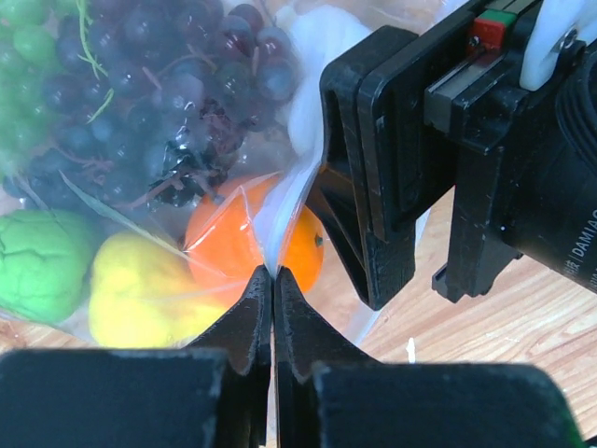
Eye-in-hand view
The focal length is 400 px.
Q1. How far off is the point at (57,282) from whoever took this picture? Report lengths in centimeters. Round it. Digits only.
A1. 20

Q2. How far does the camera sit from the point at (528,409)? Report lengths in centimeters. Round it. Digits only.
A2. 3

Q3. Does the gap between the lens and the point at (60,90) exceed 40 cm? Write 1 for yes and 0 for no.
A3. 0

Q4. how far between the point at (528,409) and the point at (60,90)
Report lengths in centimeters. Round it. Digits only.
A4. 24

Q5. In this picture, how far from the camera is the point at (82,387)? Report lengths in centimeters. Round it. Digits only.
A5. 3

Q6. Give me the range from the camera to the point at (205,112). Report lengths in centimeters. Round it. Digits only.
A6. 19

